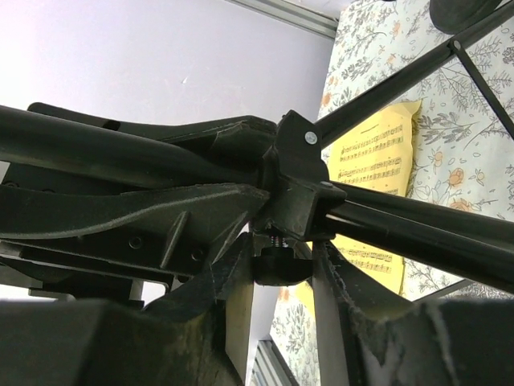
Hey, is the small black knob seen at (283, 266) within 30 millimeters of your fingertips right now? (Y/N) Y.
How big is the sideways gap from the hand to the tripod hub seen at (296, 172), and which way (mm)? The left/right gap between the gripper fingers and the tripod hub seen at (296, 172) measures 5 millimeters right.
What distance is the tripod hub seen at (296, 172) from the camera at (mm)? From the lens, the tripod hub seen at (296, 172) is about 135 millimeters away.
